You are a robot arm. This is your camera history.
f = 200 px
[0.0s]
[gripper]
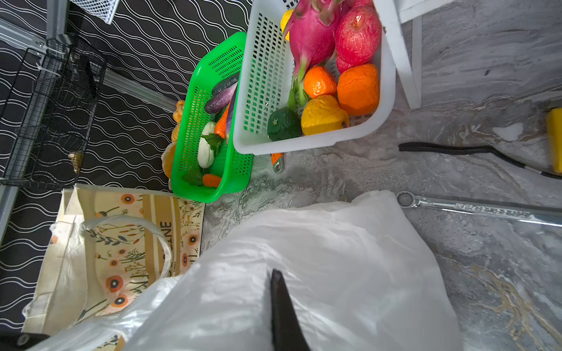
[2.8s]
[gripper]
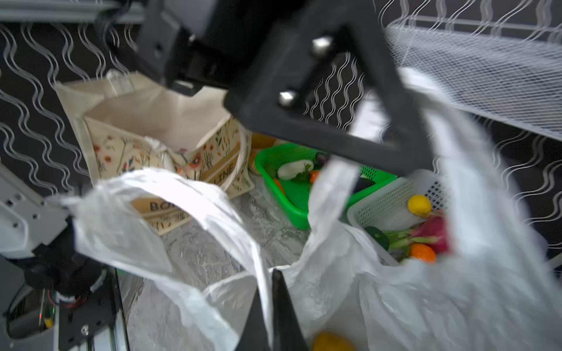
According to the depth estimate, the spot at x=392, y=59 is 7.2 centimeters from the camera.
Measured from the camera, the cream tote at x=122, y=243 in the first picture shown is 41.2 centimeters away.
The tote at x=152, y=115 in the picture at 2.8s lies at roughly 44.5 centimeters from the camera.
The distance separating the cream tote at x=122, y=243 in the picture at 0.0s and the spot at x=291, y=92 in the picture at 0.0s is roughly 45.4 centimeters.
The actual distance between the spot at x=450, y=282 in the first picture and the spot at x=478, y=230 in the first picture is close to 6.2 centimeters.
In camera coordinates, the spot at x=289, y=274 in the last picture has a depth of 16.6 centimeters.
